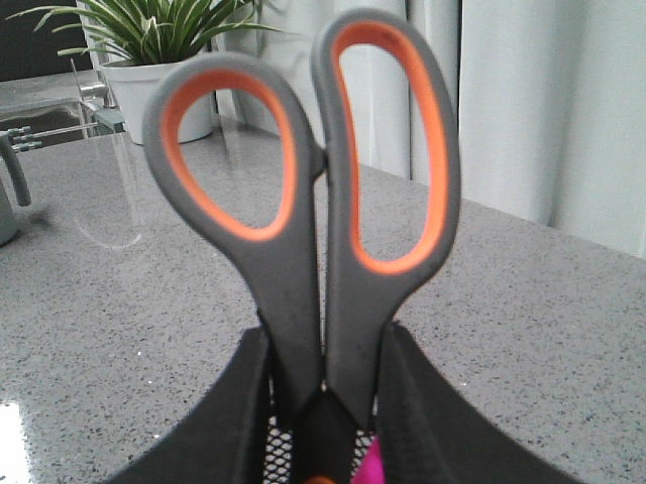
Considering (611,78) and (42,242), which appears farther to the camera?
(42,242)

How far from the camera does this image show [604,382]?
11.03 inches

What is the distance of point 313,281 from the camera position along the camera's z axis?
0.363ft

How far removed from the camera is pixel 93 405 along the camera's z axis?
29.0 centimetres

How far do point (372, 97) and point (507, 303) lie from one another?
0.350 metres

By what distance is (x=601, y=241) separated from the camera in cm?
44.8

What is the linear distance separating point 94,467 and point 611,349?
0.979ft

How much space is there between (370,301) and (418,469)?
4.4 centimetres

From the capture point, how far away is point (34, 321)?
0.378 metres

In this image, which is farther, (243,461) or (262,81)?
(262,81)

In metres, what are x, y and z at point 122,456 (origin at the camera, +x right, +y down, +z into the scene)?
(-0.104, 0.115, 0.255)

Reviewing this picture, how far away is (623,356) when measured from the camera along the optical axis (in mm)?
298

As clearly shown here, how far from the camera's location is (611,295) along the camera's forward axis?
0.356 metres

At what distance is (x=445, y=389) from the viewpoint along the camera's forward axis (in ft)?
0.278

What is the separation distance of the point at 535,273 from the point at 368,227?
161 millimetres

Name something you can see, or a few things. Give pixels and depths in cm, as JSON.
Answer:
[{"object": "scissors", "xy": [303, 212], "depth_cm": 11.1}, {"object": "potted plant", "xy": [151, 45], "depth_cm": 77.8}, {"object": "pen", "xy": [371, 465], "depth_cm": 12.2}]

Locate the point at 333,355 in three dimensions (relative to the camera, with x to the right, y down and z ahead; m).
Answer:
(0.002, 0.028, 0.110)

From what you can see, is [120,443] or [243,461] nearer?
[243,461]
